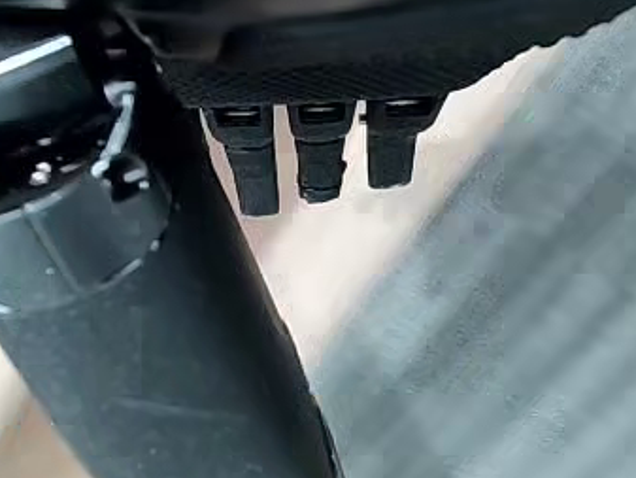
The range from the camera to pixel (217, 216) is 7.4 cm.
Pixel (376, 307) is at a depth of 71.7 cm.
Along the camera's viewing axis, pixel (561, 240) is 61.6 cm out.
Looking through the camera, pixel (529, 163) is about 63.2 cm away.
Pixel (367, 293) is at a depth of 69.3 cm.
